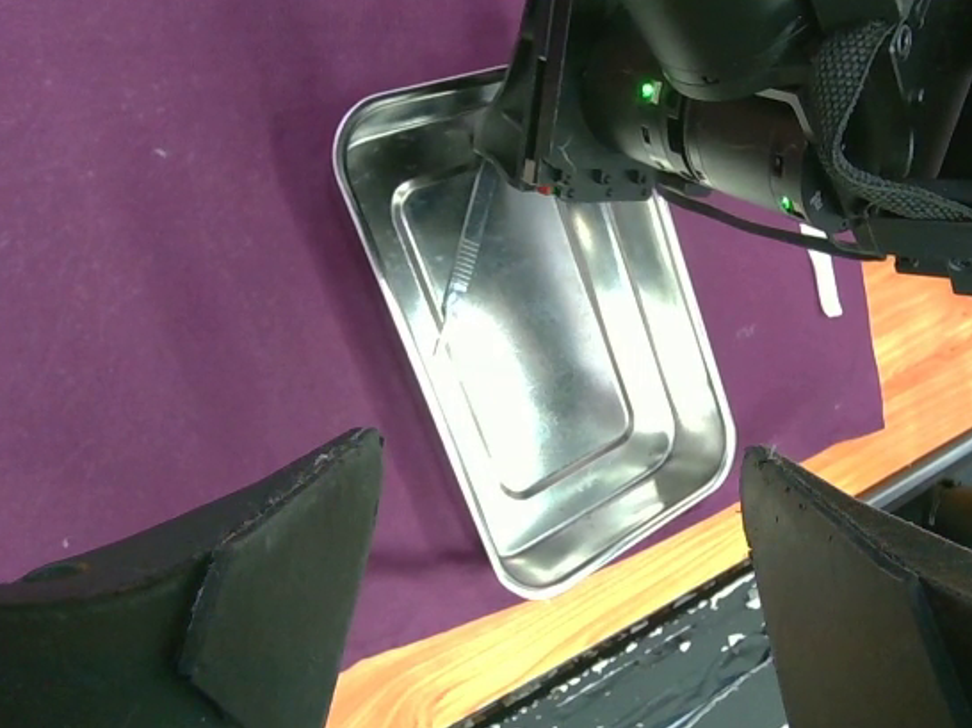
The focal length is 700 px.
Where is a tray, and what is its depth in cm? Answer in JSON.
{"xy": [572, 380], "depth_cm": 38.8}
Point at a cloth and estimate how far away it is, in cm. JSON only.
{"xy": [187, 330], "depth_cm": 29.1}
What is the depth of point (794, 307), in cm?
47.4
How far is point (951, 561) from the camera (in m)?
0.08
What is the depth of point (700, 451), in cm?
40.4
